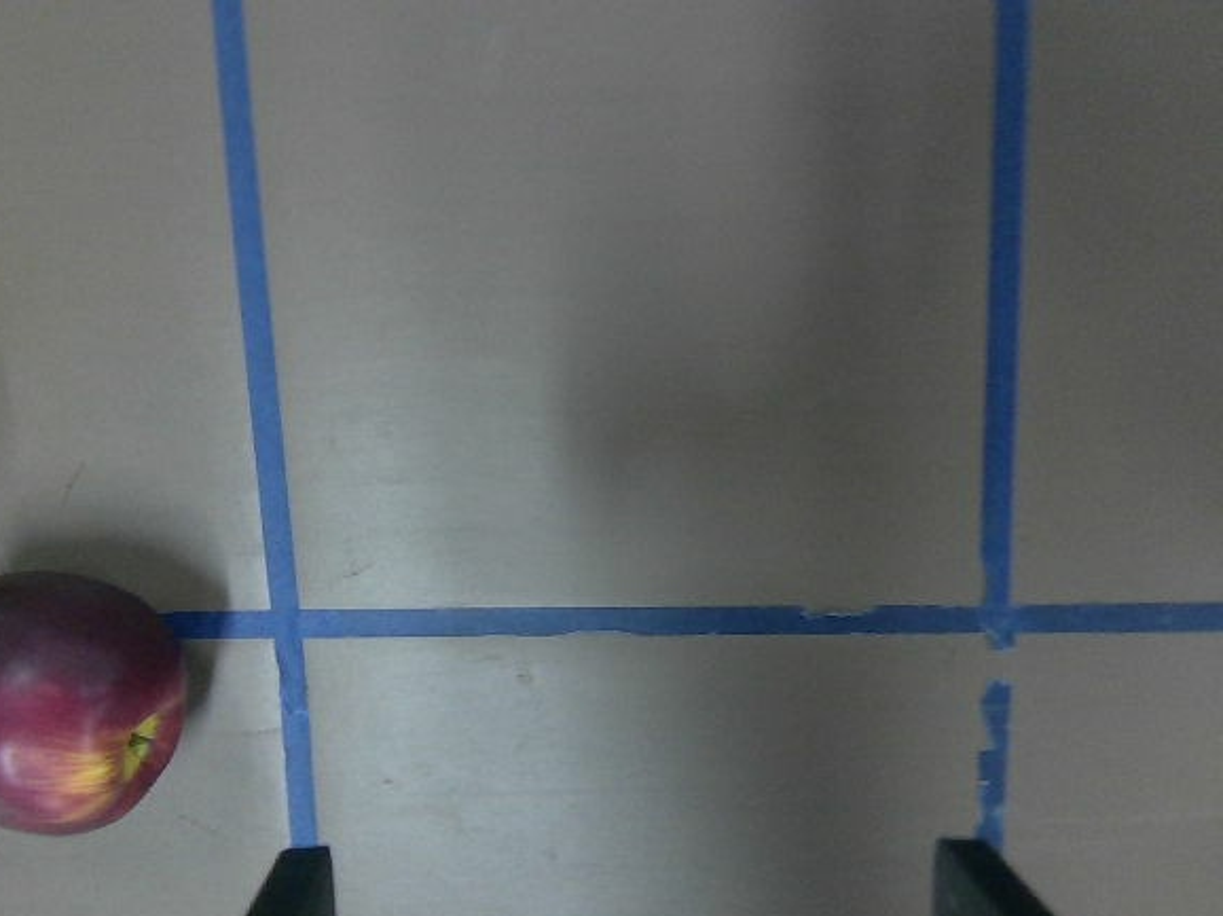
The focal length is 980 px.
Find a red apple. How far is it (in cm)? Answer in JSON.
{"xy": [30, 688], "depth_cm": 25.4}
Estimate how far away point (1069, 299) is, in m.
0.281
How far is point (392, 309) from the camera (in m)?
0.285
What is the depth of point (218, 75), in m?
0.271
